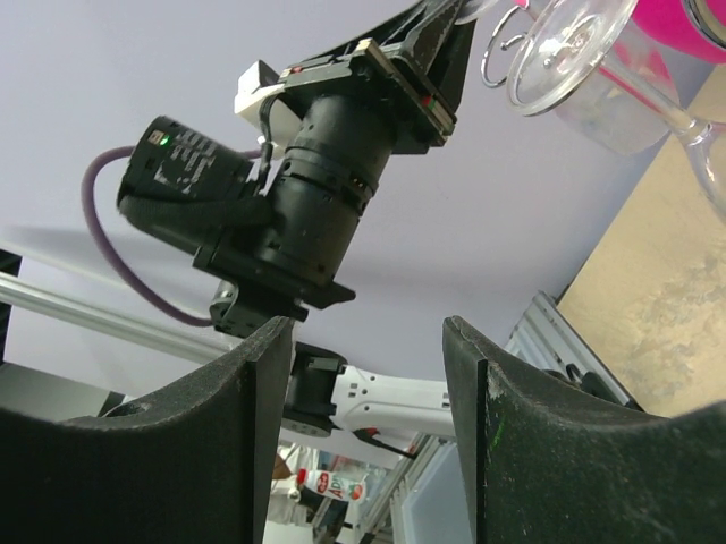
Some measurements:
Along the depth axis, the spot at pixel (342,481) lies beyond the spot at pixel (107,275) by 45.7 centimetres.
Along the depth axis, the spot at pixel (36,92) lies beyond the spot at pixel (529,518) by 55.3 centimetres.
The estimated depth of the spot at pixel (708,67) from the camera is 58.8 centimetres.
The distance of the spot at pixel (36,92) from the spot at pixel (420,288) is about 64.3 centimetres.
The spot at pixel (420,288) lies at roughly 76.3 centimetres from the camera.
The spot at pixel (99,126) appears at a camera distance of 64.8 centimetres.
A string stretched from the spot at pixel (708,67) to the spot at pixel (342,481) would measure 119.2 centimetres.
